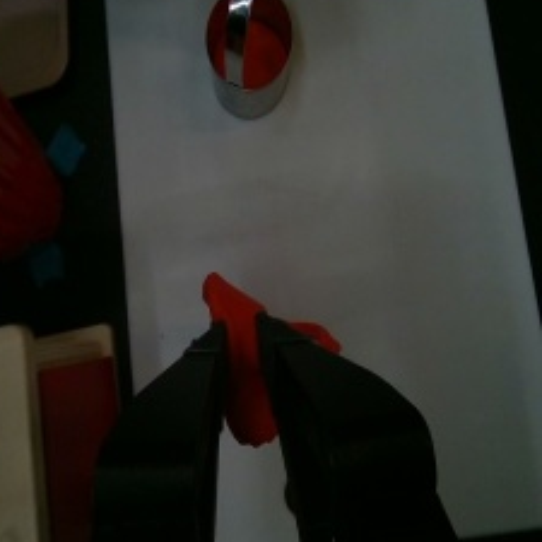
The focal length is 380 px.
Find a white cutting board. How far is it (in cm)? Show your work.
Pixel: (379, 205)
Opposite edges: (127, 261), (521, 234)
Span in pixels = √((521 − 127)² + (261 − 234)²) = 395 px
Physical span ≈ 29.3 cm
Distance from the camera = focal length × physical span / span in pixels = 380 × 29.3 / 395 = 28.2 cm
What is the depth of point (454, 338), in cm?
26.7
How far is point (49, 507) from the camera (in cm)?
18.0
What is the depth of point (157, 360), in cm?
28.1
